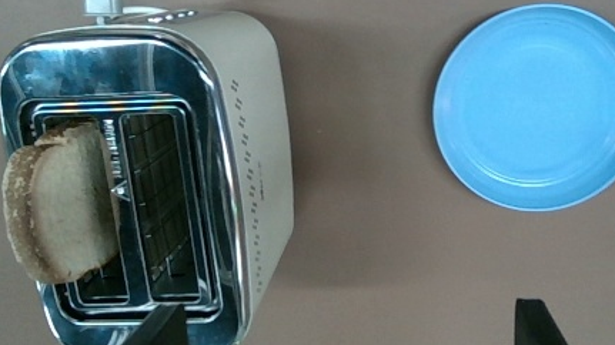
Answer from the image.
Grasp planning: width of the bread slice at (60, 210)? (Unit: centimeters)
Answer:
6.8 cm
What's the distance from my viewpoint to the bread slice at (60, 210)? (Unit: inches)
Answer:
13.7 in
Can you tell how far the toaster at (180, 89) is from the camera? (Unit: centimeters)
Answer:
35.1 cm
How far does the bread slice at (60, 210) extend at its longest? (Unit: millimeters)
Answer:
97 mm
